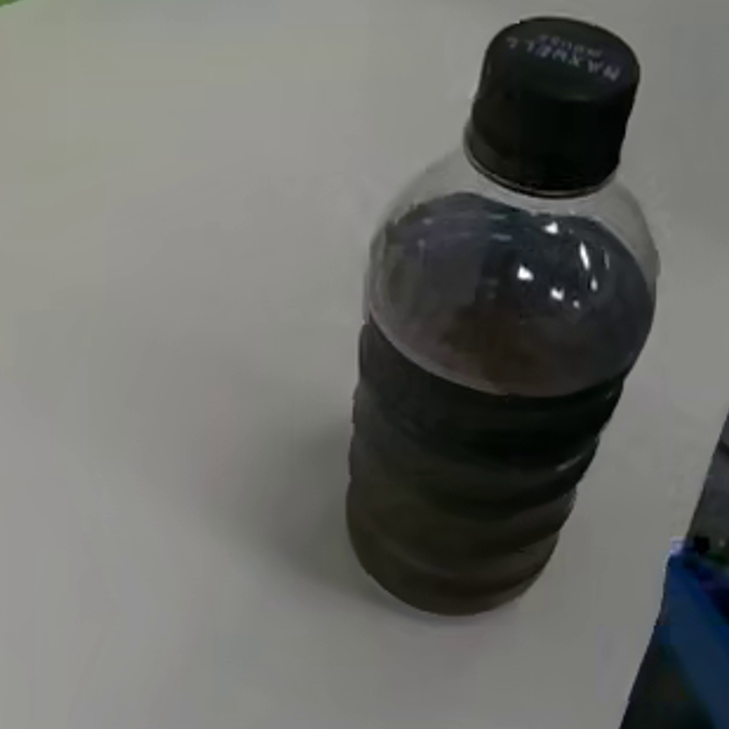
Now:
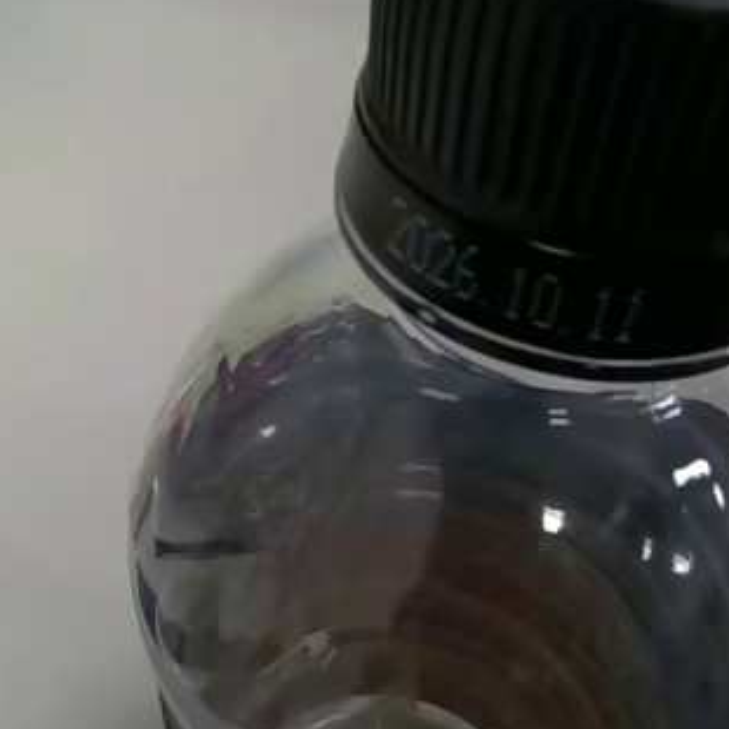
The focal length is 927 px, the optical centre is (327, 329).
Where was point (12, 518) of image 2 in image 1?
[242, 323]
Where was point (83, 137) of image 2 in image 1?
[285, 81]
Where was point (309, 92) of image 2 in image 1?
[453, 59]
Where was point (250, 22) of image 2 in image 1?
out of view
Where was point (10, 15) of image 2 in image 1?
out of view
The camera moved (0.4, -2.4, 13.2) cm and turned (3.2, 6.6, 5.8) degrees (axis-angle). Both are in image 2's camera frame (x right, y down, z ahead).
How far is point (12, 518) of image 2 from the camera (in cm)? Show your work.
Same point in image 1: (242, 323)
Lens distortion: small
With the camera's turn undone = (242, 323) rotated by (-3.2, -6.6, -5.8) degrees = (135, 389)
Parallax in y = 389 - 518 = -129 px
Pixels from centre = 389 - 329 = 60 px
Depth = (focal length * move down - pixels from centre * move ahead) / parallax = (927 * (-2.4) - 60 * 13.2) / (-129) = (-2224.8 - 792) / (-129) = -3016.8 / (-129) = 23.4 cm
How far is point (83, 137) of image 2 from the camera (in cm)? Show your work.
Same point in image 1: (285, 81)
Lens distortion: small
With the camera's turn undone = (285, 81) rotated by (-3.2, -6.6, -5.8) degrees = (156, 144)
Parallax in x = 156 - 83 = 73 px
Pixels from centre = 156 - 327 = -171 px
Depth = (focal length * move right - pixels from centre * move ahead) / parallax = (927 * 0.4 - (-171) * 13.2) / 73 = (370.8 - (-2257.2)) / 73 = 2628 / 73 = 36.0 cm
